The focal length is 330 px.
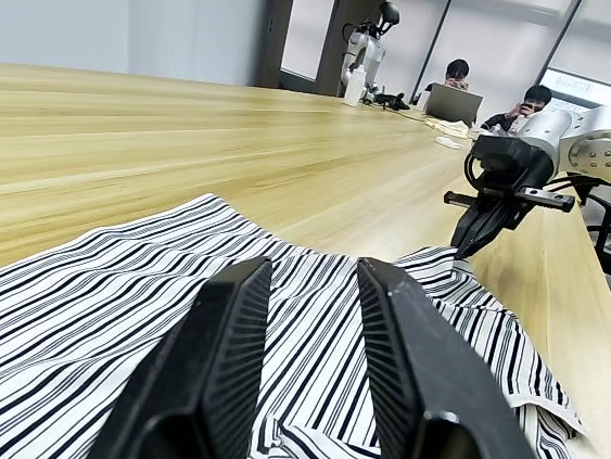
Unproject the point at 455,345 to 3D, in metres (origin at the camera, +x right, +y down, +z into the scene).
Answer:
(0.027, 0.021, 0.058)

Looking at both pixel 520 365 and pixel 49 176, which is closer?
pixel 520 365

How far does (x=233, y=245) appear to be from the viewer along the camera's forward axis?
334mm

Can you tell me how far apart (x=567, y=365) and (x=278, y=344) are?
29.1 cm

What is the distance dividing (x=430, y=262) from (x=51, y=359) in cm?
33.1

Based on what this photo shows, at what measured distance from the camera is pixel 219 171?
0.491 metres

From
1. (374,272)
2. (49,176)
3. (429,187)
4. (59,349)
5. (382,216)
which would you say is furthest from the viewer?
(429,187)

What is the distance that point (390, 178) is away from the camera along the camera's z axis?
2.319 feet

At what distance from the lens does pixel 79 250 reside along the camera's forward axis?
277 mm

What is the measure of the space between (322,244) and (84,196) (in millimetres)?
252

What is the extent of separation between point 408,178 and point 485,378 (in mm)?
745

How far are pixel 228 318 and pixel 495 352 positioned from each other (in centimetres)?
29.0

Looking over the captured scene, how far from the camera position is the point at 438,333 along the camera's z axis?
5.9 centimetres

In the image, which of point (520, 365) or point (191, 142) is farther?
point (191, 142)

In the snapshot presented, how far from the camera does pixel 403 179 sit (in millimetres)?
731

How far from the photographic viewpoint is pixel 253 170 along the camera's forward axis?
529 millimetres

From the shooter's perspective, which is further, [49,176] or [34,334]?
[49,176]

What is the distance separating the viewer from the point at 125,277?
0.860 ft

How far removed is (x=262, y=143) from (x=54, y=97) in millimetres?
346

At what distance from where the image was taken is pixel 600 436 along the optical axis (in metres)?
0.239

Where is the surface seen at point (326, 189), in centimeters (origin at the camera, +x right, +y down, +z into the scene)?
(3.5, -6.6, 54.6)

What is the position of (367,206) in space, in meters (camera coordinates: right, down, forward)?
(0.100, -0.037, 0.525)

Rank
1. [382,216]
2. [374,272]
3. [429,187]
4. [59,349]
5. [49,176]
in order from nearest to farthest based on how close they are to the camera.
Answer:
[374,272] → [59,349] → [49,176] → [382,216] → [429,187]
